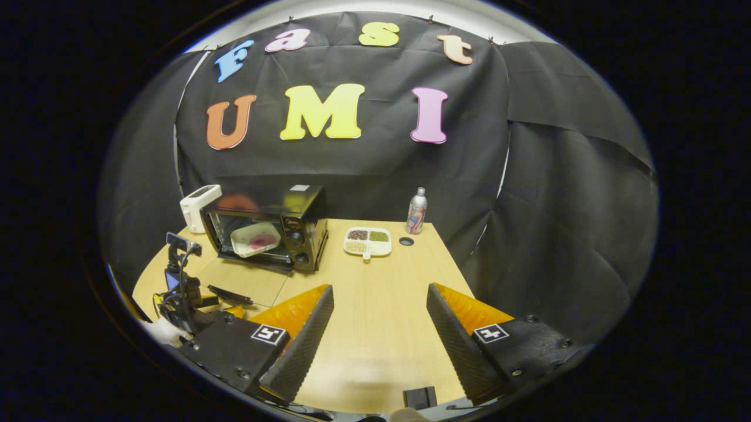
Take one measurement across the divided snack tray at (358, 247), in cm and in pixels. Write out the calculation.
Actual size ≈ 15.6 cm
Opposite edges: (343, 243), (391, 243)
Size in pixels = 391 − 343 = 48 px
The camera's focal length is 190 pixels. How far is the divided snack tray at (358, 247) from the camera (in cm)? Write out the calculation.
Distance from the camera = focal length × actual size / size in pixels = 190 × 15.6 / 48 = 61.8 cm
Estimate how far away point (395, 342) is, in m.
0.287
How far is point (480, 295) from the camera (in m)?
0.851
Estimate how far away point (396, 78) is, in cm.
59.4
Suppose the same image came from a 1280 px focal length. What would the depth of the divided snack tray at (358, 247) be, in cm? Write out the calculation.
Distance from the camera = focal length × actual size / size in pixels = 1280 × 15.6 / 48 = 416.0 cm
